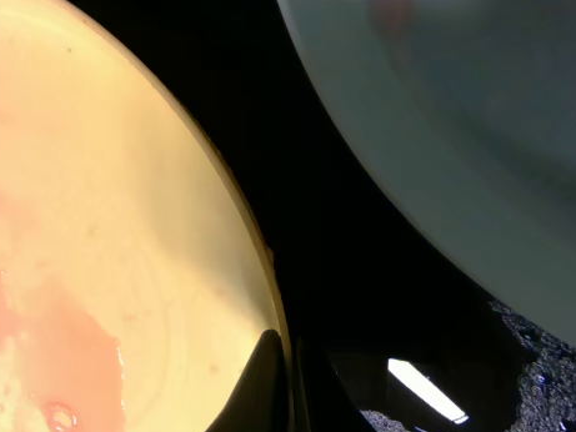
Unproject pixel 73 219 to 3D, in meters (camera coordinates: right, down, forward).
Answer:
(-0.060, 0.001, 0.111)

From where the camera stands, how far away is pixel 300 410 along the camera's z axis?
0.065m

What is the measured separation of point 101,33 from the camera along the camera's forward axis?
3.77 inches

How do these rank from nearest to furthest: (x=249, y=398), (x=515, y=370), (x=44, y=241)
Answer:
1. (x=249, y=398)
2. (x=515, y=370)
3. (x=44, y=241)

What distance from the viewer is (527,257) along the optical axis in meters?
0.079

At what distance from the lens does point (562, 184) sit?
76 millimetres

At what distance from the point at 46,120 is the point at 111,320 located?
0.058 m

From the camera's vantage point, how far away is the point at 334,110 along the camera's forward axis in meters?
0.082

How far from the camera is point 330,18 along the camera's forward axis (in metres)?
0.077

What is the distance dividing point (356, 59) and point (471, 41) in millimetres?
21

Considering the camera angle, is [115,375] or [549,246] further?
[115,375]

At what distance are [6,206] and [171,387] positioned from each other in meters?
0.071

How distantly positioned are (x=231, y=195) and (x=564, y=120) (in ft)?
0.220

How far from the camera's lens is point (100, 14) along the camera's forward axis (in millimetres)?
97

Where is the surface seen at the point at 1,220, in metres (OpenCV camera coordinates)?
(-0.085, 0.001, 0.117)

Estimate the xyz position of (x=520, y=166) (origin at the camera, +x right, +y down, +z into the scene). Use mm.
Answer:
(44, -9, 77)

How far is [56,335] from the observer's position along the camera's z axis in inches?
4.78

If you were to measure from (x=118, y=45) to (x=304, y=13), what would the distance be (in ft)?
0.156

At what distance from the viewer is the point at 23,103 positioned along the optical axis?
10.6cm

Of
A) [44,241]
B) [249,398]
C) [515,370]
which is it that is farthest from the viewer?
[44,241]

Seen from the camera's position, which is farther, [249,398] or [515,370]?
[515,370]

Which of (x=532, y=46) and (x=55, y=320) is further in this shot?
(x=55, y=320)
